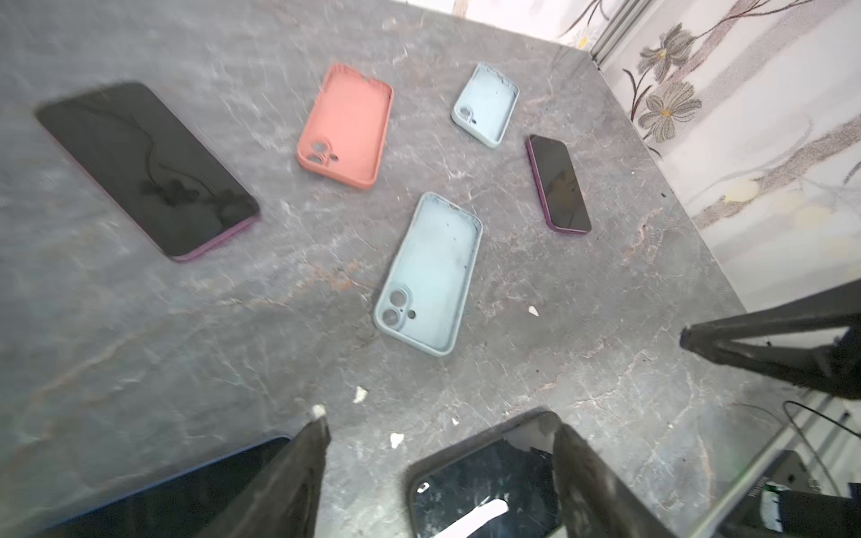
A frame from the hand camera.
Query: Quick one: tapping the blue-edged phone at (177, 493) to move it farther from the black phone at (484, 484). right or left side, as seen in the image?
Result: right
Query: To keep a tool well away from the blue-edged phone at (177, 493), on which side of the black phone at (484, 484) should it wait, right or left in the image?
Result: right
